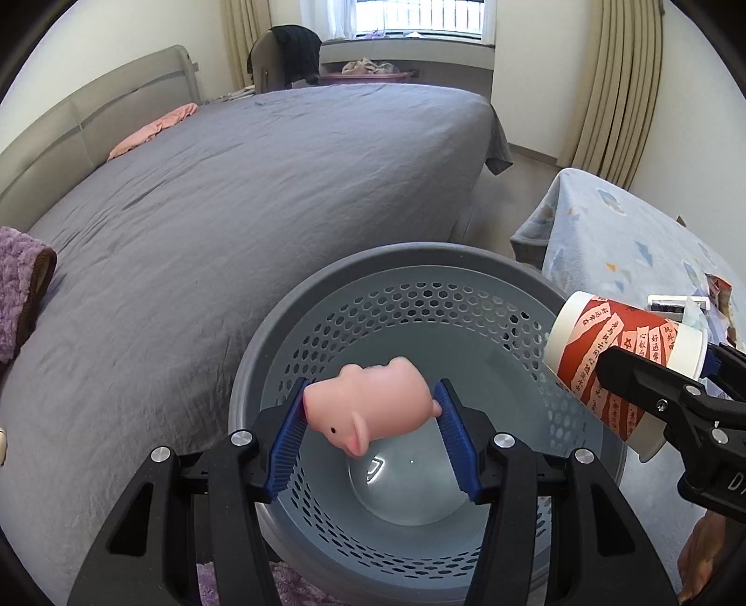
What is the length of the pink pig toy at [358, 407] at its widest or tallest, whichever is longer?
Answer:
Probably 1.7 inches.
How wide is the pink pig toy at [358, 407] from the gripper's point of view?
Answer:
1.1 inches or so.
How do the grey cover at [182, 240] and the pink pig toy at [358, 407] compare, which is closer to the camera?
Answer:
Going with the pink pig toy.
